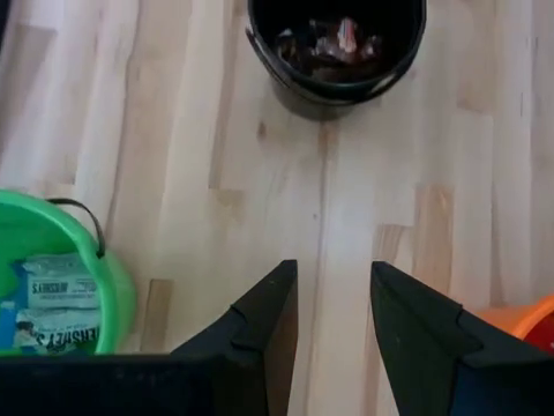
The depth of the surface at (526, 252) is 38.9 cm.
Straight-line distance, the green cup blue-and-white candy at pixel (57, 306) to the surface at (117, 127): 18.2 cm.
In this image, the depth of the green cup blue-and-white candy at pixel (57, 306) is roughly 32.6 cm.
